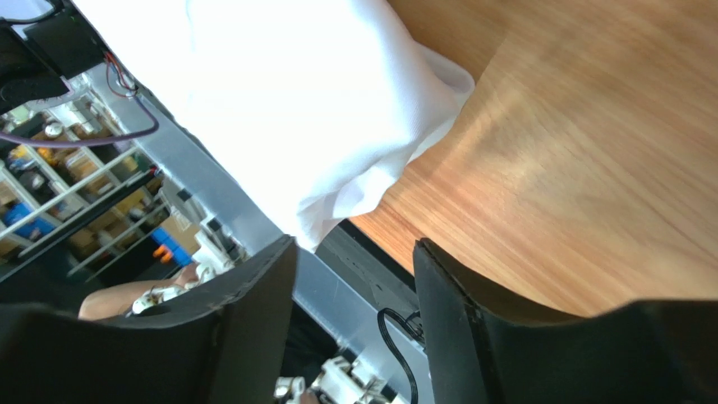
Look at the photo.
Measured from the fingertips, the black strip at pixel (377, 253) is 0.177 meters away.
